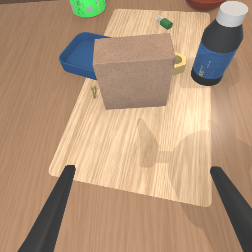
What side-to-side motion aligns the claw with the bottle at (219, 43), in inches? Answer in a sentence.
The sideways correction needed to align the end effector with the bottle at (219, 43) is 4.1 inches to the right.
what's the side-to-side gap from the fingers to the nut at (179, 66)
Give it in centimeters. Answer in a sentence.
Centering the tool tip on the nut at (179, 66) calls for a sideways translation of 7.3 centimeters to the right.
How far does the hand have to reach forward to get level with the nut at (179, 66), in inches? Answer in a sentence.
Moving straight along its axis, the tool tip reaches the level of the nut at (179, 66) after 8.6 inches.
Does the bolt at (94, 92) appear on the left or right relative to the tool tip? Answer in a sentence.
The side of the gripper that the bolt at (94, 92) is on is the left.
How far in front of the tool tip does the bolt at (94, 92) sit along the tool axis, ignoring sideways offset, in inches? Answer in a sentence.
The approach-axis offset between the TCP and the bolt at (94, 92) is 7.7 inches.
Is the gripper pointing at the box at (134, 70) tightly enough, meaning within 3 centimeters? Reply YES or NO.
YES
